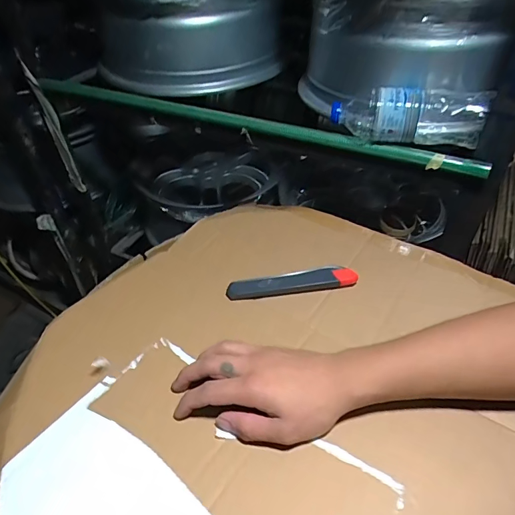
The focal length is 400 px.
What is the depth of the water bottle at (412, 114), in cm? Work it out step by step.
Edges: (330, 112), (486, 120)
True size ≈ 22.7 cm
Size in the image = √((486 - 330)² + (120 - 112)²) = 156 px
Depth = focal length · true size / size in the image = 400 · 22.7 / 156 = 58.2 cm
